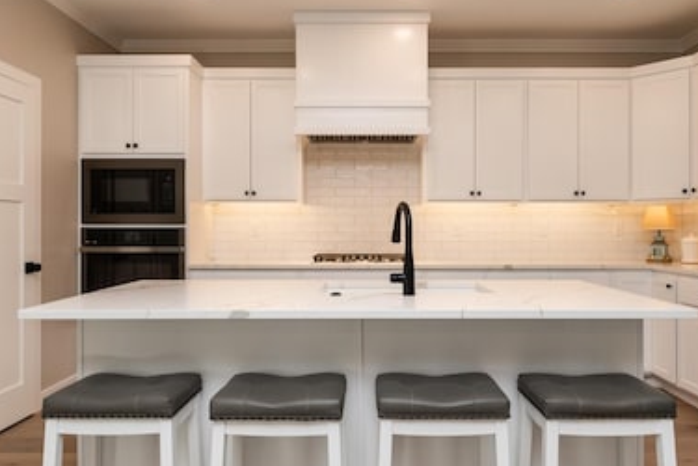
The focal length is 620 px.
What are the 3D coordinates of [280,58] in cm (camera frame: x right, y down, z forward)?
(-53, -138, 500)

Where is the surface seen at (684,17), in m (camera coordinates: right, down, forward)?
(2.41, -1.54, 4.30)

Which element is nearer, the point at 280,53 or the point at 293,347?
the point at 293,347

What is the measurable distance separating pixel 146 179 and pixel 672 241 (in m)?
4.02

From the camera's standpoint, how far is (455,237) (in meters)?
4.89

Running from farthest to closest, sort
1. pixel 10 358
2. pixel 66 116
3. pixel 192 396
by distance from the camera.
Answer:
1. pixel 66 116
2. pixel 10 358
3. pixel 192 396

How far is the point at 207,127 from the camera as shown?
4710 mm

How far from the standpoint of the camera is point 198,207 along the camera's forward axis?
4.60 meters

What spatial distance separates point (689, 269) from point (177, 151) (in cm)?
352

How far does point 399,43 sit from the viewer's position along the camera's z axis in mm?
4272

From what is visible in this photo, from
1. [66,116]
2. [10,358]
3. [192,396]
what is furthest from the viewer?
[66,116]

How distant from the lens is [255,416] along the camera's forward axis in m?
1.85

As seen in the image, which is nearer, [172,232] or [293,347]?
[293,347]

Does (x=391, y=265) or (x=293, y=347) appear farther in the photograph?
(x=391, y=265)

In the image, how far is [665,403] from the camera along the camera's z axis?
5.77 feet

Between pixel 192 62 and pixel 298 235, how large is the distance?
1.48 meters

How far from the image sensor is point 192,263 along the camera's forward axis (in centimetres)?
441

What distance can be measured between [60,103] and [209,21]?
3.84ft

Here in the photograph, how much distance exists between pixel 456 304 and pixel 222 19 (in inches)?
132

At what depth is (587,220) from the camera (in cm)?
485

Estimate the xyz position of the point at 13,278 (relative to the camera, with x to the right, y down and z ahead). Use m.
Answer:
(-1.92, 0.27, 3.71)

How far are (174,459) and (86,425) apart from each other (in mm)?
279

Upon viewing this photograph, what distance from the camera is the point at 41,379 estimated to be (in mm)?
4012
